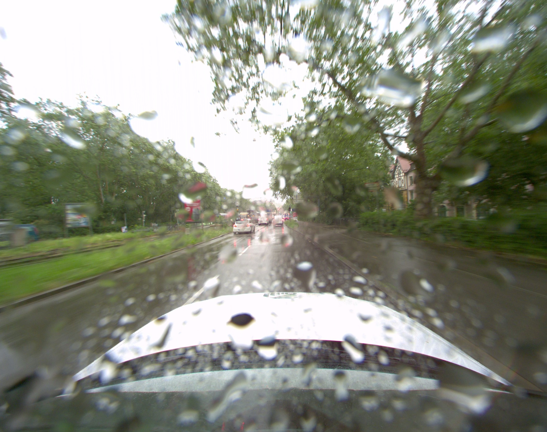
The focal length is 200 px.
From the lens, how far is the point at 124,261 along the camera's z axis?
6937mm

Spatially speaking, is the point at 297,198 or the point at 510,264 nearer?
the point at 510,264

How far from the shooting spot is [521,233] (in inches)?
221

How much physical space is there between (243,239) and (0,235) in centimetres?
1442

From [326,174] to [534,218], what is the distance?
1732 cm

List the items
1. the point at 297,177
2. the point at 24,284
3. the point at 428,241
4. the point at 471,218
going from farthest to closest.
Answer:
the point at 297,177 → the point at 428,241 → the point at 471,218 → the point at 24,284

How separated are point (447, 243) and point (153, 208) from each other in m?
50.8

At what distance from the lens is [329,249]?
29.1 ft

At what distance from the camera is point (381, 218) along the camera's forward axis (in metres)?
13.4

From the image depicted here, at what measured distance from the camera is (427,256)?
635cm

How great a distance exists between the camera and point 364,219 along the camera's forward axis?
1584cm

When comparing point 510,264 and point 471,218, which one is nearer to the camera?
point 510,264

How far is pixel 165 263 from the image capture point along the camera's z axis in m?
9.58

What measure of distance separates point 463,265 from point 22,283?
10520 mm

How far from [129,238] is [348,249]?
66.9ft

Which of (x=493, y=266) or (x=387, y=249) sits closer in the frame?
(x=493, y=266)

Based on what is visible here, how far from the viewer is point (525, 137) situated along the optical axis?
4436 millimetres

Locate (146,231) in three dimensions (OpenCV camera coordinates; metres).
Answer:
(-14.53, 1.81, 22.75)

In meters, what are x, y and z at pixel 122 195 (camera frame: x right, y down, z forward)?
(-36.15, -4.38, 47.94)

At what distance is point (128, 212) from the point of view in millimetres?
43065

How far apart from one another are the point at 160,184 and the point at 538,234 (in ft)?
160

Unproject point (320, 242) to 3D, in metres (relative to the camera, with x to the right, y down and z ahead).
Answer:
(2.38, 1.50, 11.25)

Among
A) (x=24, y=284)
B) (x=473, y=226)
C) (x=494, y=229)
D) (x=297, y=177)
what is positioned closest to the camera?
(x=24, y=284)
